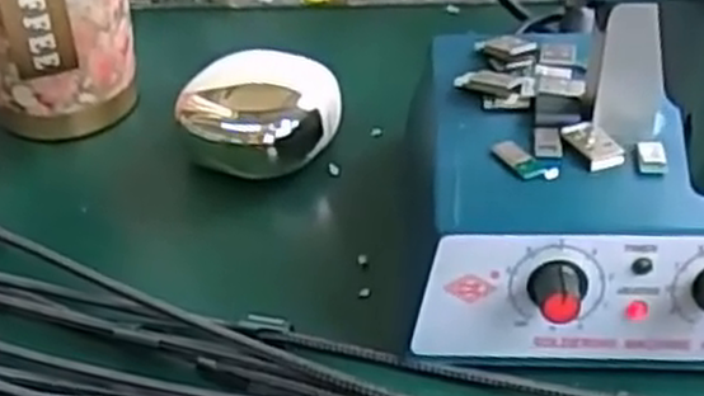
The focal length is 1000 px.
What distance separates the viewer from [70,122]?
445 mm

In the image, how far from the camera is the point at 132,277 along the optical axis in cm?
46.6

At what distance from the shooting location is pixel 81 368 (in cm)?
32.5

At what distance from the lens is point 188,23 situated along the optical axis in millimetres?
535

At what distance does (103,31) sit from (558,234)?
22.0 cm

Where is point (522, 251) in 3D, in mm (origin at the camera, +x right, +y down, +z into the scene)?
(51, 16, 303)

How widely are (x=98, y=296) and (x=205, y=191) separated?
0.096 meters

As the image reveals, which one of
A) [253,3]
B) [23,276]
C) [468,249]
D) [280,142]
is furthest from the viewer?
[253,3]

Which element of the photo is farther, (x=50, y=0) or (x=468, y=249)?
(x=50, y=0)

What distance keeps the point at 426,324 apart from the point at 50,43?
0.185 meters

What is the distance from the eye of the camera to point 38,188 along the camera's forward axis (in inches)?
17.82

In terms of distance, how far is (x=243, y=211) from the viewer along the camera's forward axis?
42.4cm

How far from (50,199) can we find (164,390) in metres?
0.174

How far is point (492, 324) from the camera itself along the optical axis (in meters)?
0.313

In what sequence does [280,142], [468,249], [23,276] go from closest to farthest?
[468,249] < [23,276] < [280,142]

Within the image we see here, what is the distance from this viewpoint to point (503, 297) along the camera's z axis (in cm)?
30.9

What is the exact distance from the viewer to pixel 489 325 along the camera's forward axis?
1.029 feet

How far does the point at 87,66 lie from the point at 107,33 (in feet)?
0.055

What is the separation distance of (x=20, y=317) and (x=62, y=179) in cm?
12.2

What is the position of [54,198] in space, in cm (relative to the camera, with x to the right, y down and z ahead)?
(-13.7, 0.0, 45.4)

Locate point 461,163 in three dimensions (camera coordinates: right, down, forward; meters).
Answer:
(0.035, -0.011, 0.327)

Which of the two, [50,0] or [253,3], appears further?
[253,3]

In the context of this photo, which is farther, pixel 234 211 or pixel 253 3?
pixel 253 3
